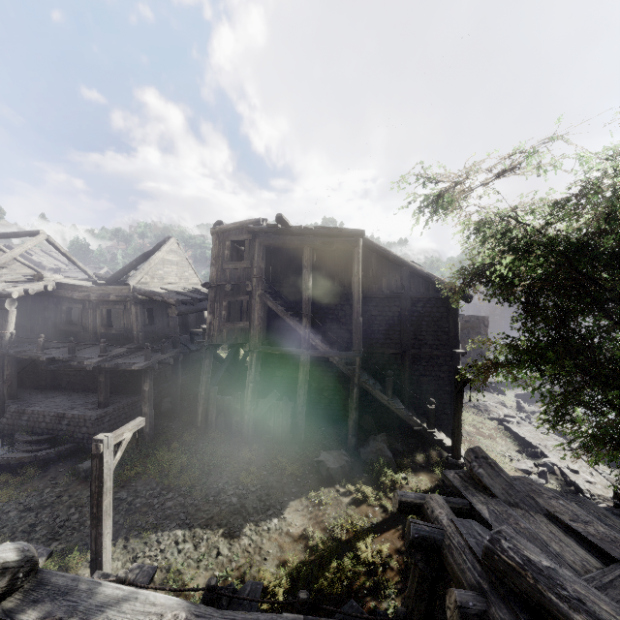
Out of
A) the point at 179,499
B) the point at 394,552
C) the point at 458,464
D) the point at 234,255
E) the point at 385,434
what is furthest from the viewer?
the point at 234,255

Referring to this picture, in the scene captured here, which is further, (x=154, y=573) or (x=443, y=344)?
(x=443, y=344)

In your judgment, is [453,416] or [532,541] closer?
[532,541]

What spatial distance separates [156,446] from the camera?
13.4 meters

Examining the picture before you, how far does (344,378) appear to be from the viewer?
16.1 m

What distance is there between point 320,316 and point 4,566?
14243 millimetres

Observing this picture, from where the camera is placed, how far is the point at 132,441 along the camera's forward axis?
13.5 meters

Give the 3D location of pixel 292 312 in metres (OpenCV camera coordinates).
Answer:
(-0.82, 0.11, 14.24)

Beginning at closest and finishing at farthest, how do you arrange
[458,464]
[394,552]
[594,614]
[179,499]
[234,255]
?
[594,614] → [394,552] → [179,499] → [458,464] → [234,255]

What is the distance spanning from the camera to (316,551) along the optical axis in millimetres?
8781

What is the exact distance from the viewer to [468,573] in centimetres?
325

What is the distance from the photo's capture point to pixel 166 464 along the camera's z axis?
39.0 feet

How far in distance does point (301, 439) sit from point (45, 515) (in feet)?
30.0

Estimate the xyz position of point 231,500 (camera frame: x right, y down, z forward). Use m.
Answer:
(-2.78, 6.70, 10.91)

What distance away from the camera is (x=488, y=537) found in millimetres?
2986

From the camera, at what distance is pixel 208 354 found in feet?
47.4

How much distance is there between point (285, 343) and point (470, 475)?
11685mm

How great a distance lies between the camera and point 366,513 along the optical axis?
10.7m

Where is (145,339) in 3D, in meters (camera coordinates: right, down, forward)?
(-8.89, 1.60, 16.78)

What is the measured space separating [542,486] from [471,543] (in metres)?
2.60

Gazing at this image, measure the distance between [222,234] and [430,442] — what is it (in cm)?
1422

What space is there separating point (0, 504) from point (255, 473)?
839 centimetres

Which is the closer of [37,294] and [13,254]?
[37,294]
